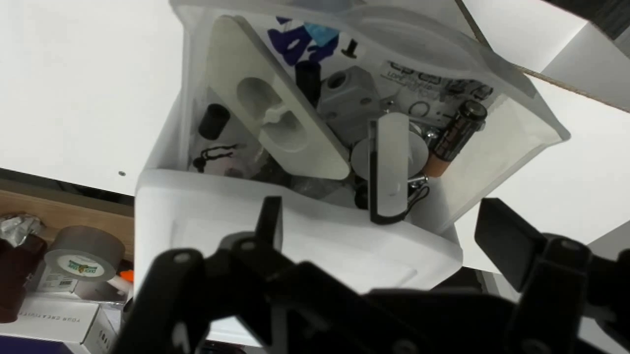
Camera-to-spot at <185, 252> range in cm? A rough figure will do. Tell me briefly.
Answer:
The spot at <185, 252> sits about 11 centimetres away.
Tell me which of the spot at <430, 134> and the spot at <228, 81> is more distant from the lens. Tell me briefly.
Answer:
The spot at <430, 134>, I'd say.
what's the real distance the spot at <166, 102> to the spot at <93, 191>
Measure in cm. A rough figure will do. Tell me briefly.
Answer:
Approximately 42 centimetres.
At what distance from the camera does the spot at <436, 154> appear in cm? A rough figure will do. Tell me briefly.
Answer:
Approximately 20 centimetres.
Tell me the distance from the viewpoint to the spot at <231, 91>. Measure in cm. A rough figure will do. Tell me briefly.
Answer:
Depth: 17 centimetres.
